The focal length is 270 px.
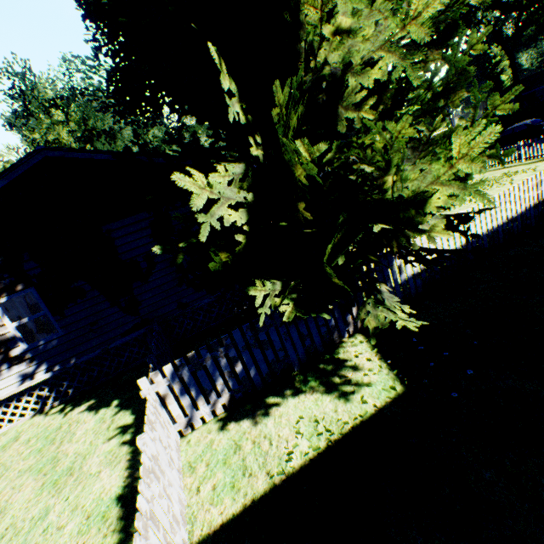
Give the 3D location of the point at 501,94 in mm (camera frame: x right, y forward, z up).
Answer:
(39030, 46344, 30196)

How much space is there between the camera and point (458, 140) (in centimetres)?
331

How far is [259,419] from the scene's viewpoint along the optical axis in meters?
4.96

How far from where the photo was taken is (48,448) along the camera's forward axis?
6.43m

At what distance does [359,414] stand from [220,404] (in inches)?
104

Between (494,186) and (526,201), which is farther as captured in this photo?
(494,186)

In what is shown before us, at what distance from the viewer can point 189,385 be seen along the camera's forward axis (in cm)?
505

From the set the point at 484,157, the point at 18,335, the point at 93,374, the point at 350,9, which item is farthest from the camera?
the point at 93,374

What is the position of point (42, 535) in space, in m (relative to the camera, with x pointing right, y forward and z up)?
(-3.63, 4.29, -4.16)

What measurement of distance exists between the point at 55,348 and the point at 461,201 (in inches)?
414

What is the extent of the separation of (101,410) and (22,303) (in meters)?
8.69

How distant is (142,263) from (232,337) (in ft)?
12.3

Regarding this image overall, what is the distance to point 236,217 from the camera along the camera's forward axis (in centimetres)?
406

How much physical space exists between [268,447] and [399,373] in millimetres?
2568

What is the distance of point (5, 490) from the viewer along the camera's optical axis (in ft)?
18.3

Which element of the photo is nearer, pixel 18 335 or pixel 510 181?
pixel 18 335

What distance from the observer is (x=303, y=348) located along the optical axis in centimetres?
595

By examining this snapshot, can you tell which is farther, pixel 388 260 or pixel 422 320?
pixel 388 260

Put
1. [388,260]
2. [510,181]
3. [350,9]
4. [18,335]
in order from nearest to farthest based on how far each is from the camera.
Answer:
[350,9], [388,260], [18,335], [510,181]

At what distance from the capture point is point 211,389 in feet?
17.1

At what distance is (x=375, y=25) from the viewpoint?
4.28m

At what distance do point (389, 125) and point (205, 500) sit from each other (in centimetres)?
550

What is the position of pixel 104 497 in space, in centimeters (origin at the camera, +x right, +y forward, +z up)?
(-281, 455, -378)
